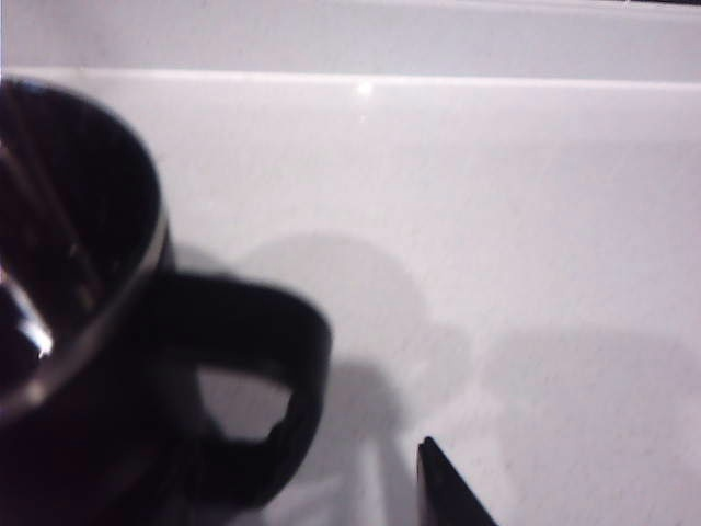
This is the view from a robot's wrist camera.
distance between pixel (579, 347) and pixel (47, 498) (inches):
7.8
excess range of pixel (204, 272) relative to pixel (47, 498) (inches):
5.4
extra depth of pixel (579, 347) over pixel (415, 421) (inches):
1.2
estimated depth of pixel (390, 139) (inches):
11.9
